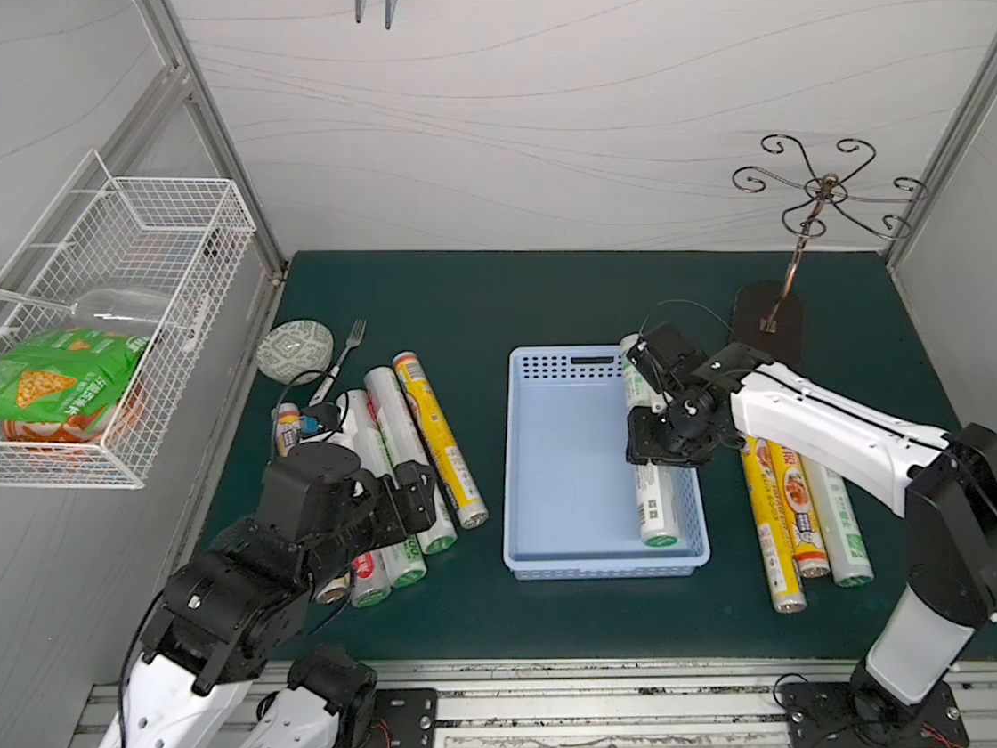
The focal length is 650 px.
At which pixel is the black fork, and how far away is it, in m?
(360, 327), 1.114 m
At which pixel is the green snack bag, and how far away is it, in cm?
(58, 385), 55.1 cm
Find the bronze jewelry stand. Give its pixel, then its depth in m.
(767, 314), 1.096 m
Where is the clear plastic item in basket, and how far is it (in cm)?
(120, 310), 63.5 cm
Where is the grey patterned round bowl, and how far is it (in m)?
(296, 353), 1.066 m
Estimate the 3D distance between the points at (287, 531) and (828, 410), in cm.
44.7
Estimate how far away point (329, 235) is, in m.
1.208
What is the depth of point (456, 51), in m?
0.947
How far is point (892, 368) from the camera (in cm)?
108.9
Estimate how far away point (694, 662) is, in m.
0.817
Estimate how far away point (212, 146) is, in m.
1.028
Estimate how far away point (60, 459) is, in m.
0.563
